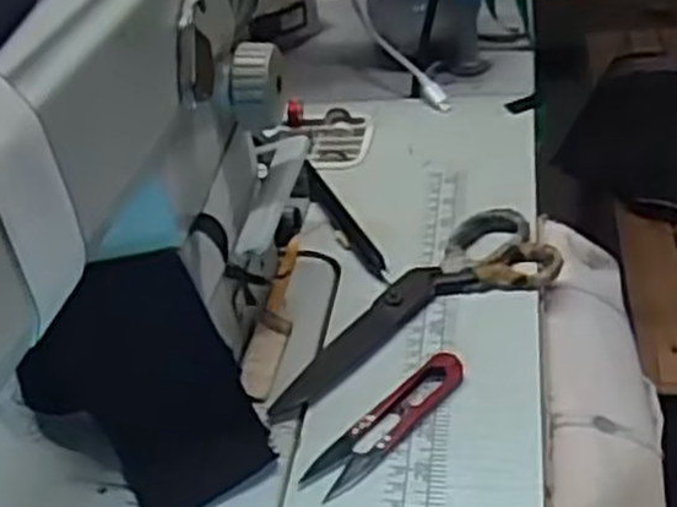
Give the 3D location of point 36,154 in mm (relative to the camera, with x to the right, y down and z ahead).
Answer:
(-93, -30, 284)

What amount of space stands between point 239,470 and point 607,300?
0.250 meters

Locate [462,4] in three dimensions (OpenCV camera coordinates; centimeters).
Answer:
(10.1, -20.2, 76.8)

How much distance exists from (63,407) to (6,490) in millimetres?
46

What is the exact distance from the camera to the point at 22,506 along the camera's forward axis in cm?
41.5

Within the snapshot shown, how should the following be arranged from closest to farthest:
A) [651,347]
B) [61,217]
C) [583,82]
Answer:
[61,217], [651,347], [583,82]

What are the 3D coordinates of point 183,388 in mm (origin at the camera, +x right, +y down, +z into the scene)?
(-74, 65, 435)

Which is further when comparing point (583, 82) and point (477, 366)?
point (583, 82)

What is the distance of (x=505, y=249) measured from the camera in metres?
0.537

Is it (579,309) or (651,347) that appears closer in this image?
(579,309)

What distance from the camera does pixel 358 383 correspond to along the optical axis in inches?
18.32

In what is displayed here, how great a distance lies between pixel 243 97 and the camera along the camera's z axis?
453mm

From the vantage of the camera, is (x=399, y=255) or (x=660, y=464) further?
(x=399, y=255)

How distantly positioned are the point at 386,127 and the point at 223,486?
340mm

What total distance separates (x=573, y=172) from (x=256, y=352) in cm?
83.6

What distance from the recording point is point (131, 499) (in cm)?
41.6

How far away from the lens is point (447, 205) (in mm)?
599

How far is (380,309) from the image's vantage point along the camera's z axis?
0.502m

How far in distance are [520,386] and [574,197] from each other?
0.803 meters

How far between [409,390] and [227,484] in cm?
10.0

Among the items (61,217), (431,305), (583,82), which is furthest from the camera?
(583,82)

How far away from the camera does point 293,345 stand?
0.493 meters

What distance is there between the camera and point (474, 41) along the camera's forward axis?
0.813m
